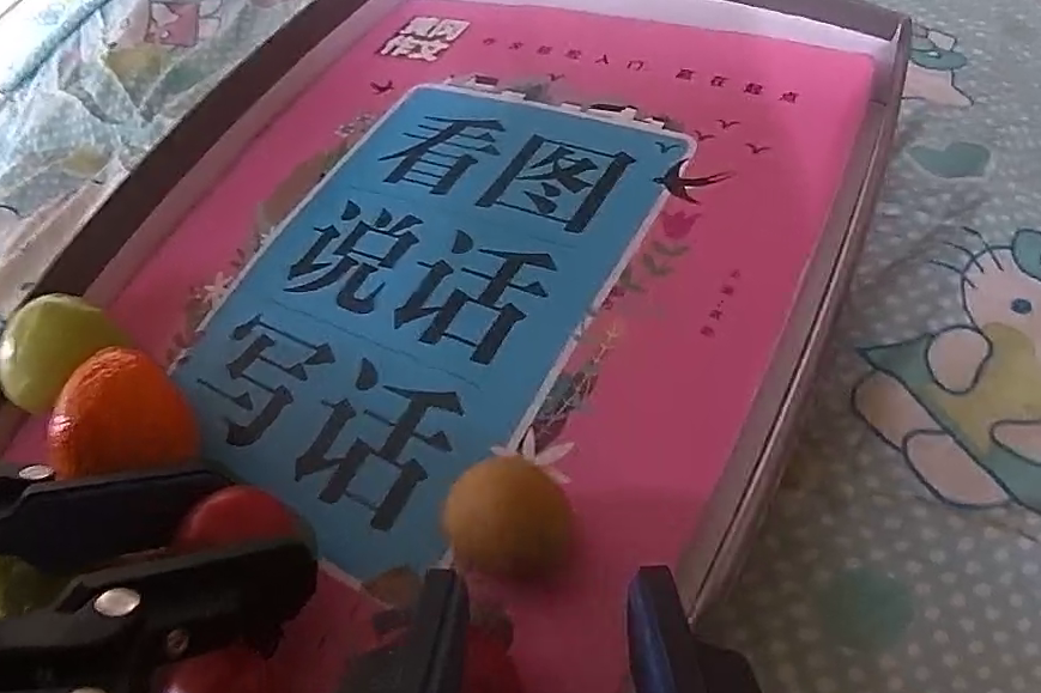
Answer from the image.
Suppose the camera were aimed squarely at the orange at (119,414). Which way, left or right, should it pan to center the small yellow fruit at (504,512)?
Answer:
Right
If a detector's box for the orange at (119,414) landed squarely on the small yellow fruit at (504,512), is the box displaced to the left or right of where it belongs?
Answer:
Right
